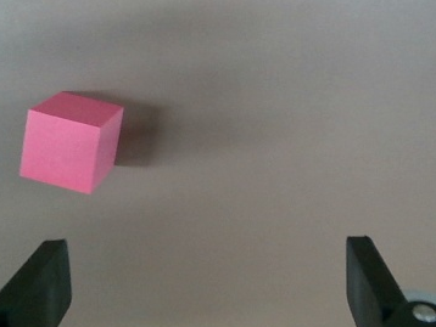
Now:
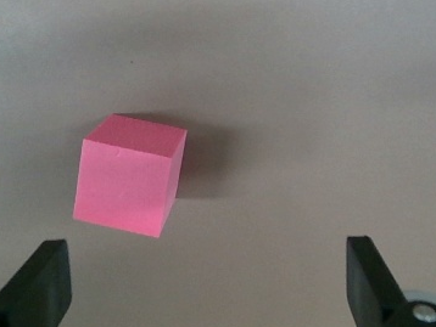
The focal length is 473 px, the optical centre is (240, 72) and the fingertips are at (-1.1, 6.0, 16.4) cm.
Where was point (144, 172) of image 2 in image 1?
[78, 138]
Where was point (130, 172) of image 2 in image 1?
[67, 138]
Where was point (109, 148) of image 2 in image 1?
[49, 118]
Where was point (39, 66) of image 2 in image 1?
[0, 48]
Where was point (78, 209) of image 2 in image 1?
[24, 168]
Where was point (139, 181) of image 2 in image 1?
[74, 146]
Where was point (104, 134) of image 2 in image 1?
[48, 107]
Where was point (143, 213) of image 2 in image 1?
[76, 172]
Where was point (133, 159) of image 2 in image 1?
[69, 128]
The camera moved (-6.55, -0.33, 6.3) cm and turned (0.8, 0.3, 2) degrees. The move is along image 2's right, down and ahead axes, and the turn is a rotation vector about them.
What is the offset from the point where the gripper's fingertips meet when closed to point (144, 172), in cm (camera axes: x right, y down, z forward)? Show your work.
In image 1: (78, 138)
Lens distortion: small
Without the rotation = (78, 138) rotated by (-0.8, -0.3, -2) degrees = (77, 151)
Parallax in x = 77 - 144 = -67 px
Pixels from centre = 77 - 240 = -163 px
Depth = (focal length · move right - pixels from centre · move ahead) / parallax = (473 · (-6.55) - (-163) · 6.3) / (-67) = (-3098.15 - (-1026.9)) / (-67) = -2071.25 / (-67) = 30.9 cm
Right of the camera = (x - centre x) · depth / focal length = (144 - 240) · 30.9 / 473 = -6.3 cm
Down from the camera = (y - centre y) · depth / focal length = (172 - 72) · 30.9 / 473 = 6.5 cm
Offset = (right, down, depth) - fingertips = (-6.3, 6.5, 30.9) - (-1.1, 6.0, 16.4) = (-5.2, 0.5, 14.5) cm
Between the fingers? no
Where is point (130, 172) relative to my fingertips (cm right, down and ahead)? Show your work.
In image 1: (67, 138)
Lens distortion: small
Without the rotation = (67, 138) rotated by (-0.8, -0.3, -2) degrees = (66, 151)
Parallax in x = 66 - 130 = -64 px
Pixels from centre = 66 - 240 = -174 px
Depth = (focal length · move right - pixels from centre · move ahead) / parallax = (473 · (-6.55) - (-174) · 6.3) / (-64) = (-3098.15 - (-1096.2)) / (-64) = -2001.95 / (-64) = 31.3 cm
Right of the camera = (x - centre x) · depth / focal length = (130 - 240) · 31.3 / 473 = -7.3 cm
Down from the camera = (y - centre y) · depth / focal length = (172 - 72) · 31.3 / 473 = 6.6 cm
Offset = (right, down, depth) - fingertips = (-7.3, 6.6, 31.3) - (-1.1, 6.0, 16.4) = (-6.2, 0.6, 14.9) cm
Between the fingers? no
